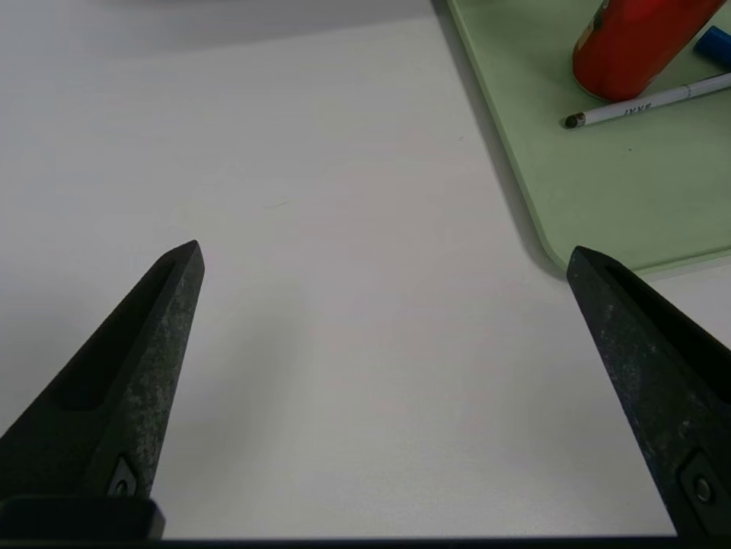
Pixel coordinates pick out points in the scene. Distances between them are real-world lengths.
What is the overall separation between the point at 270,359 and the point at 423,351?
85 mm

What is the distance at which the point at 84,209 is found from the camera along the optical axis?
0.948ft

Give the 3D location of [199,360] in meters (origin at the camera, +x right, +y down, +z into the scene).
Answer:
(-0.091, 0.047, 0.263)

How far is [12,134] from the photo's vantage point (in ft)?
0.993

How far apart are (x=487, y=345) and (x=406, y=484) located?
87 mm

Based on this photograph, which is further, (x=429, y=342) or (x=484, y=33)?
(x=484, y=33)

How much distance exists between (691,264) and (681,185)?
0.179 feet

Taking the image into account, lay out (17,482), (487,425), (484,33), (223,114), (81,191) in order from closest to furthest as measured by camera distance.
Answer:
(17,482) < (487,425) < (81,191) < (223,114) < (484,33)

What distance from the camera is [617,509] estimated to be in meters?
0.253

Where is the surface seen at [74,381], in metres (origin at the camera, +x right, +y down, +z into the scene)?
(-0.047, 0.017, 0.076)

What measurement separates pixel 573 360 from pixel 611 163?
0.446 feet

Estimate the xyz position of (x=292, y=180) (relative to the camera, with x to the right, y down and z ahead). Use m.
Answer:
(-0.046, -0.059, 0.305)

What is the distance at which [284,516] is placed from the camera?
0.240 metres

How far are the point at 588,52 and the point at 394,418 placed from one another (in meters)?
0.263

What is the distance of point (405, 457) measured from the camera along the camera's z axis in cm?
25.5

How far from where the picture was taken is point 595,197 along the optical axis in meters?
0.315

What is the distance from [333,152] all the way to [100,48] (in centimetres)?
18.1

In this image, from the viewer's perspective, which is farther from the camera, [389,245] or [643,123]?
[643,123]

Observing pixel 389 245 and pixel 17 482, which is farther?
pixel 389 245

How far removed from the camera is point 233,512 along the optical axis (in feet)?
0.784

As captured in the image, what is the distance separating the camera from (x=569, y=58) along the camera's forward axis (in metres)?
0.353

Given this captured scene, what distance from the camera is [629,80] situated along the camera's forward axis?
1.051ft

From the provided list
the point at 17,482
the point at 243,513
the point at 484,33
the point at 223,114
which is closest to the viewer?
the point at 17,482
